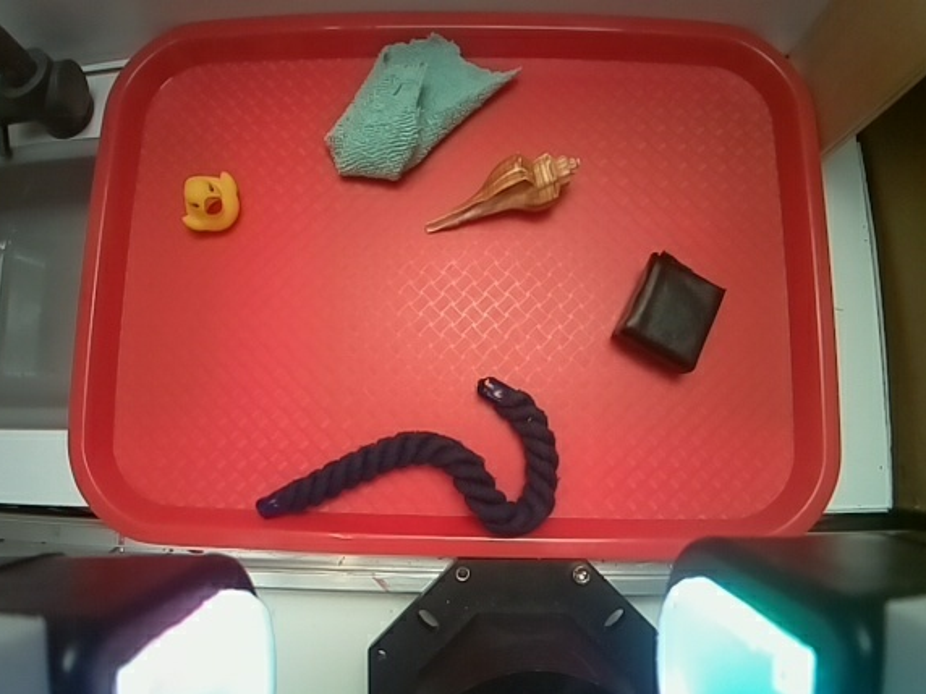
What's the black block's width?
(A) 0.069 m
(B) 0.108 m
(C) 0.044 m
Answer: C
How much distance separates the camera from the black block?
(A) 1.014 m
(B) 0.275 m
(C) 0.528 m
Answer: B
